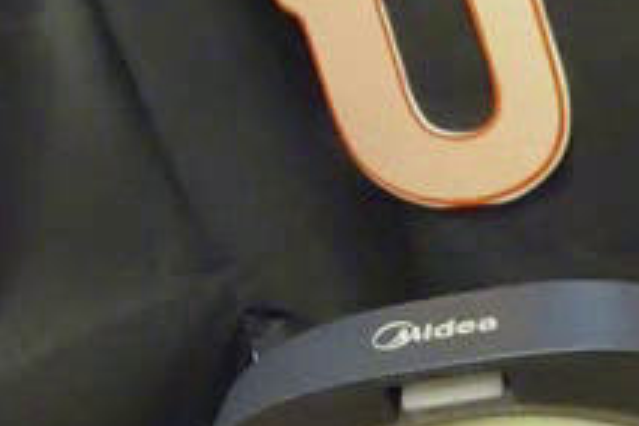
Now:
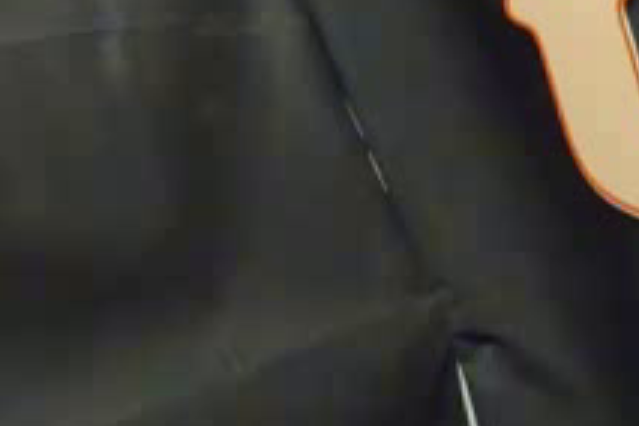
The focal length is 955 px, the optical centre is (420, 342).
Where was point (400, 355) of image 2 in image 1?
[187, 334]
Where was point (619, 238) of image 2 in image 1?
[392, 216]
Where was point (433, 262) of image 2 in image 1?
[220, 241]
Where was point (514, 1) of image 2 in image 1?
out of view
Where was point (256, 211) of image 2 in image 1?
[34, 206]
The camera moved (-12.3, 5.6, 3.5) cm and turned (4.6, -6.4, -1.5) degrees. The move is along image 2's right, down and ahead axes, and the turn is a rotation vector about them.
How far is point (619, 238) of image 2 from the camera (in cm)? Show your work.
Match in image 1: (392, 216)
Lens distortion: too large to triangulate
Estimated depth ≈ 98.0 cm
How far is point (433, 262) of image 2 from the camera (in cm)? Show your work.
Match in image 1: (220, 241)
Lens distortion: too large to triangulate
Estimated depth ≈ 109.9 cm
